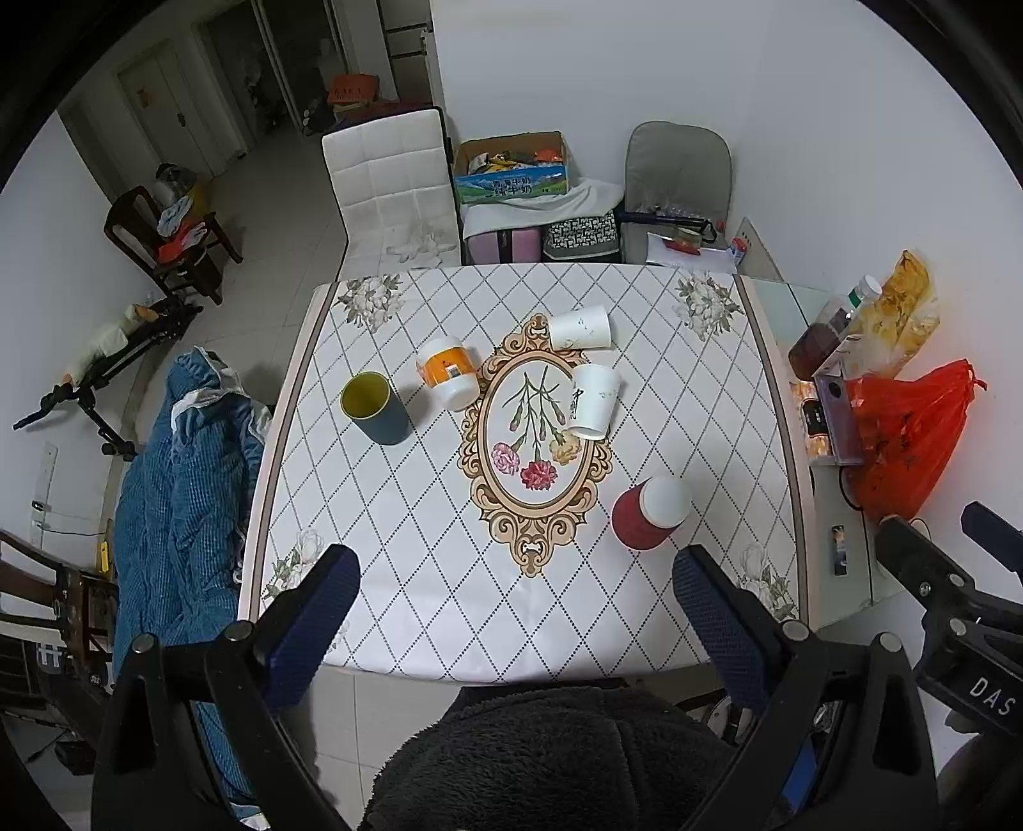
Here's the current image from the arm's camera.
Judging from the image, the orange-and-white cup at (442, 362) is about 10.7 cm long.
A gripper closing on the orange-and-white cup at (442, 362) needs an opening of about 6.8 cm.
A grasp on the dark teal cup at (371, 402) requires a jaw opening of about 6.5 cm.
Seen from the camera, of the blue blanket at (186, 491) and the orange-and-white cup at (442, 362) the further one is the blue blanket.
